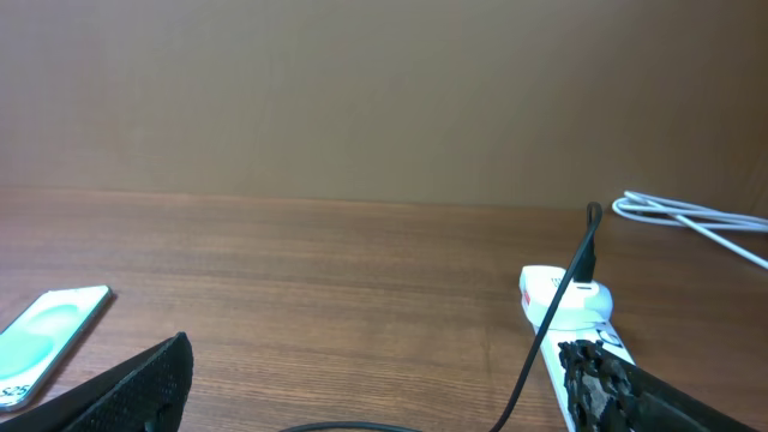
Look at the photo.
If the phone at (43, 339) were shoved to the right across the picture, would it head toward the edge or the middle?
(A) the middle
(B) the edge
A
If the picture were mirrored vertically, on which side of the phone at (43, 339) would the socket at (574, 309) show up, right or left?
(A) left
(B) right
B
